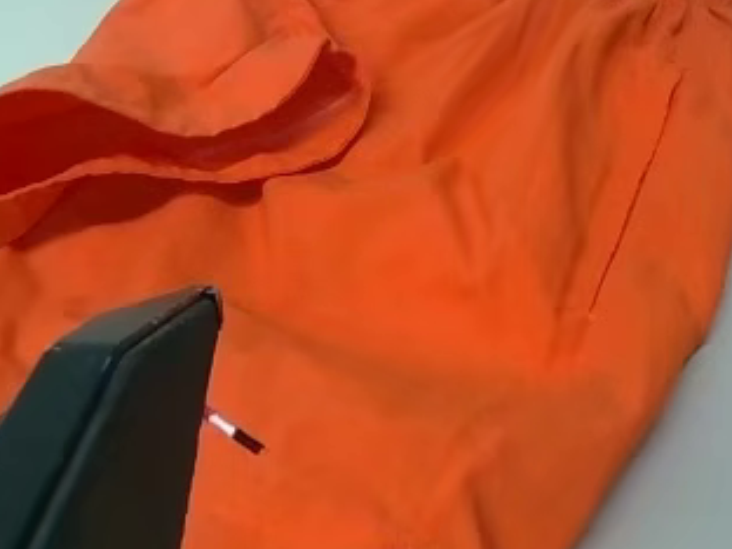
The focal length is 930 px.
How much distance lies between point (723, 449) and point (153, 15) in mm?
316

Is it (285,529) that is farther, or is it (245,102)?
(245,102)

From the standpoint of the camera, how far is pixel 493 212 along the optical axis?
0.318 m

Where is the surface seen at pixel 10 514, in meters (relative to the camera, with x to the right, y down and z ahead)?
(-0.024, 0.016, 0.065)

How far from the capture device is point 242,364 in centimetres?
29.9

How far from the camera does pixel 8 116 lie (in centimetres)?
33.9

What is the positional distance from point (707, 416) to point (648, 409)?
0.081 feet

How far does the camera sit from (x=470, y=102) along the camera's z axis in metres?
0.372

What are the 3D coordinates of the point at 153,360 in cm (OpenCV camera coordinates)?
(-1.9, 0.8, 8.4)

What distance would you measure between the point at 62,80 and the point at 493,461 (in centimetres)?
20.6

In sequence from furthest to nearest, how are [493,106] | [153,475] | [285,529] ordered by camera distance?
[493,106], [285,529], [153,475]

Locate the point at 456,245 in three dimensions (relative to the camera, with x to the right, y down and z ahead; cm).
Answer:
(3.1, -1.0, 31.4)

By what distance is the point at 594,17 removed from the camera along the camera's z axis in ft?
1.222

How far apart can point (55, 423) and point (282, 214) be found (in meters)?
0.282

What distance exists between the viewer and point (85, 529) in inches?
2.70

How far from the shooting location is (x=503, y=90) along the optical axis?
0.376 m

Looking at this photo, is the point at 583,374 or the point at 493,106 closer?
the point at 583,374

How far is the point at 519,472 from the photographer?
0.249 metres

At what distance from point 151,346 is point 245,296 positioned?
25.5 centimetres

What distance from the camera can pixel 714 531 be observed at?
0.245 meters

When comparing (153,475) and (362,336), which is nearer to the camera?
(153,475)

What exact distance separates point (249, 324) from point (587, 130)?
14.2 centimetres

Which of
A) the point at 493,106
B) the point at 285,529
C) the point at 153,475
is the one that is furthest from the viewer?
the point at 493,106
